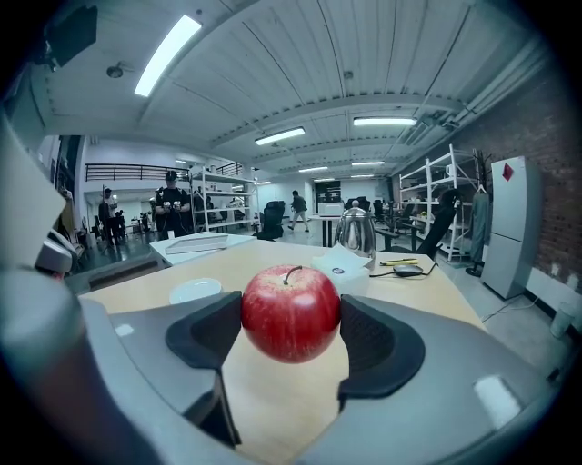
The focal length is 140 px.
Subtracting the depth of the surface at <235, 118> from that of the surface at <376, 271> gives -1.83 m.
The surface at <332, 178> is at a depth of 5.11 m.
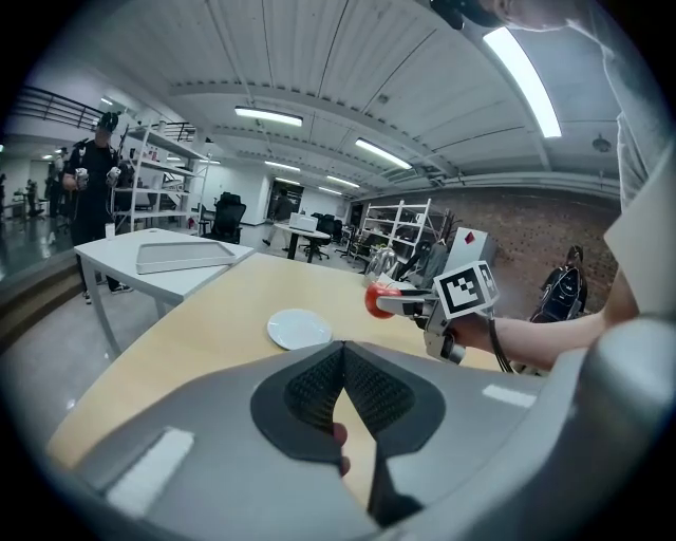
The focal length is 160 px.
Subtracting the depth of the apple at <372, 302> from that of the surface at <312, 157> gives 3.88 m.
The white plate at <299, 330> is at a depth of 0.35 m.
